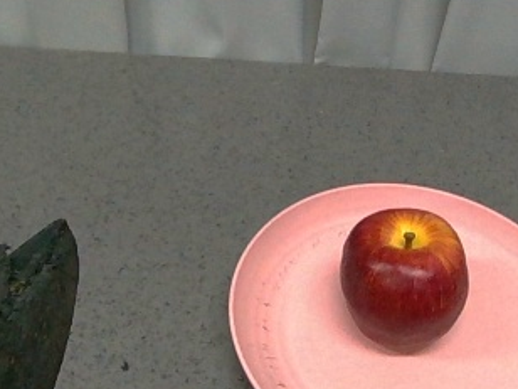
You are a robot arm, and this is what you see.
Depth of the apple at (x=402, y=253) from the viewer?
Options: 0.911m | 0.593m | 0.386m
0.386m
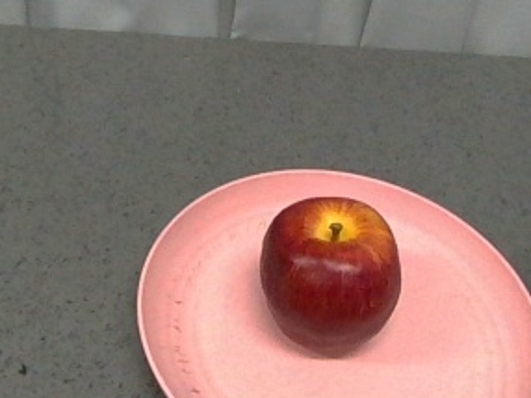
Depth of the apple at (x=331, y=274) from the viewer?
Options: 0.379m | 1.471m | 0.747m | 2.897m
0.379m
